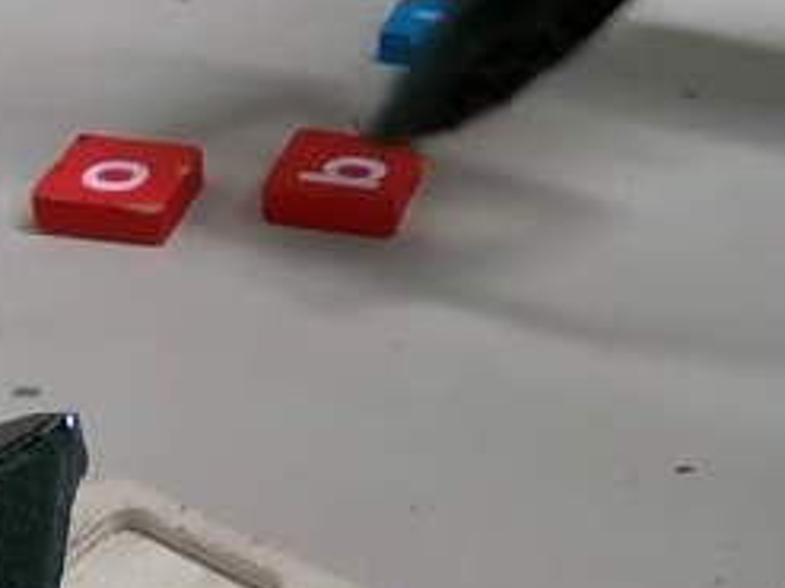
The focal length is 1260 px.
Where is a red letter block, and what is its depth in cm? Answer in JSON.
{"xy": [116, 189], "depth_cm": 28.0}
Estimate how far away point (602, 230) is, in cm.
28.7
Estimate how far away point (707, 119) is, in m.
0.335
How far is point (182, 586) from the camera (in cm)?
19.5
